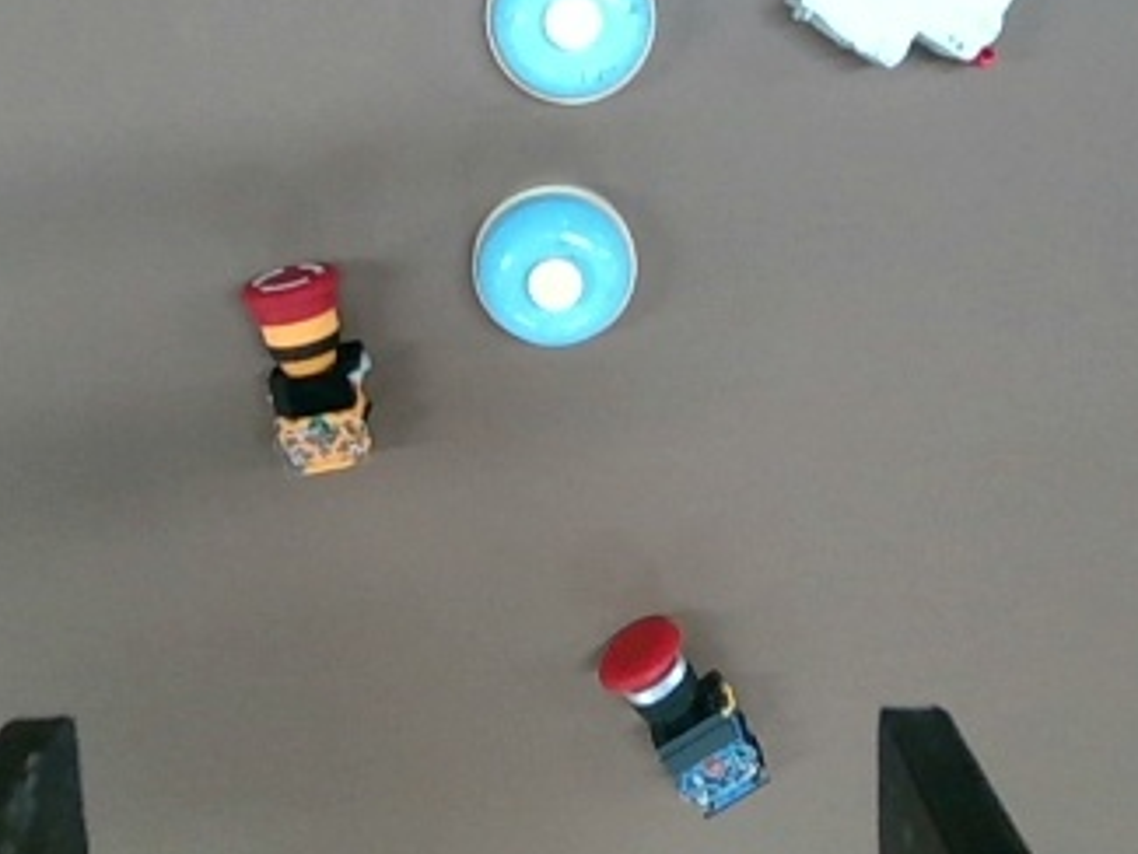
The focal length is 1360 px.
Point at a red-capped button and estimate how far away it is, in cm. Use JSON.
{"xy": [642, 656], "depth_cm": 54.7}
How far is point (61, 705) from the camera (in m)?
0.57
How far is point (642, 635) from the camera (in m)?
0.56
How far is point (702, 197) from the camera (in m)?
0.54
